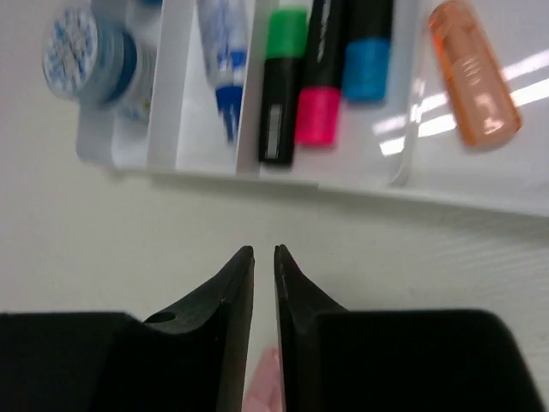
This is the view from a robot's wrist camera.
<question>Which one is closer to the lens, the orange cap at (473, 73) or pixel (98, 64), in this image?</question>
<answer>orange cap at (473, 73)</answer>
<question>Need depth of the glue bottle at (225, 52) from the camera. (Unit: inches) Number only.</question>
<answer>9.4</answer>
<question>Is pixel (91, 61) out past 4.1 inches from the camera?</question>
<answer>yes</answer>
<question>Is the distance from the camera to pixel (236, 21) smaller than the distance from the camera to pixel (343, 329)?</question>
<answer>no</answer>
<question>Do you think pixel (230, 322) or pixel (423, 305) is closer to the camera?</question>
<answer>pixel (230, 322)</answer>
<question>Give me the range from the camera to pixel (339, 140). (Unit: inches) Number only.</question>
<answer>8.6</answer>
